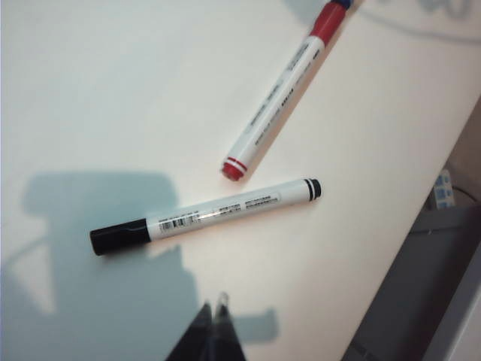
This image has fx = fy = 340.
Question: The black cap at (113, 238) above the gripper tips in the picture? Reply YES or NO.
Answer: YES

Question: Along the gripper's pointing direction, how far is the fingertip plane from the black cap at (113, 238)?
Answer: roughly 90 millimeters

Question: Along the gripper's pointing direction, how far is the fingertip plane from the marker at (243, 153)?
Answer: roughly 133 millimeters

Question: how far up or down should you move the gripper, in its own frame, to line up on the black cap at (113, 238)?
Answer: 44 millimeters down

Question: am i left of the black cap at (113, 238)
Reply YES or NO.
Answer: NO

